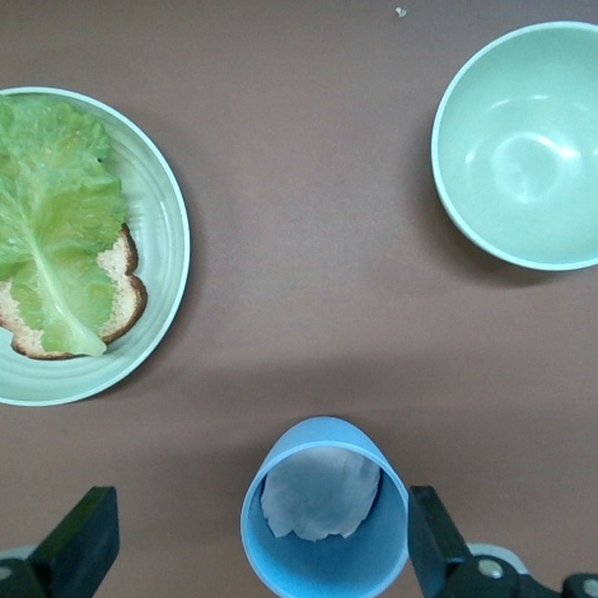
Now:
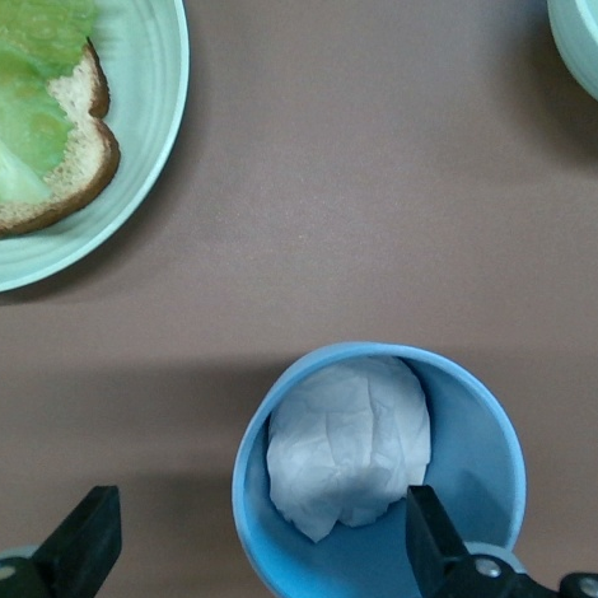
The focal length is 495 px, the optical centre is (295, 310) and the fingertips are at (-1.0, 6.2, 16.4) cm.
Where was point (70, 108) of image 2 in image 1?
[112, 271]
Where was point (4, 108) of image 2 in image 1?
[72, 285]
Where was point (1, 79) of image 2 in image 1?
[68, 261]
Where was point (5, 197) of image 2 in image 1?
[77, 350]
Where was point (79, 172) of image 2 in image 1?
[121, 314]
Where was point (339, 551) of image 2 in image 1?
[310, 557]
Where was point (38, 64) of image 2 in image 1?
[91, 245]
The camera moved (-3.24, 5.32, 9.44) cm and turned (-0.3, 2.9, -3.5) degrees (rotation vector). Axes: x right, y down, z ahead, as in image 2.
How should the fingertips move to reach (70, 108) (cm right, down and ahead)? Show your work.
In image 1: (112, 271)
Lens distortion: small
With the camera's turn undone = (112, 271) rotated by (0.3, -2.9, 3.5) degrees = (86, 255)
Disparity in y = 255 - 108 = 147 px
Pixels from centre = 255 - 310 = -55 px
Depth = (focal length * move down - pixels from centre * move ahead) / disparity = (495 * 5.32 - (-55) * 9.44) / 147 = (2633.4 - (-519.2)) / 147 = 3152.6 / 147 = 21.4 cm
Right of the camera = (x - centre x) * depth / focal length = (70 - 295) * 21.4 / 495 = -9.7 cm
Down from the camera = (y - centre y) * depth / focal length = (108 - 310) * 21.4 / 495 = -8.7 cm
From the fingertips = (right, down, depth) - fingertips = (-9.7, -8.7, 21.4) - (-1.0, 6.2, 16.4) = (-8.7, -14.9, 5.0) cm
If I closed now, would that point be between the fingertips? no
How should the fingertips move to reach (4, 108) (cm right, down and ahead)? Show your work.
In image 1: (72, 285)
Lens distortion: small
With the camera's turn undone = (72, 285) rotated by (0.3, -2.9, 3.5) degrees = (43, 267)
Disparity in y = 267 - 108 = 159 px
Pixels from centre = 267 - 310 = -43 px
Depth = (focal length * move down - pixels from centre * move ahead) / disparity = (495 * 5.32 - (-43) * 9.44) / 159 = (2633.4 - (-405.92)) / 159 = 3039.32 / 159 = 19.1 cm
Right of the camera ~ -11.4 cm
Down from the camera ~ -7.9 cm
From the fingertips = (right, down, depth) - fingertips = (-11.4, -7.9, 19.1) - (-1.0, 6.2, 16.4) = (-10.4, -14.1, 2.7) cm
If I closed now, would that point be between the fingertips? no
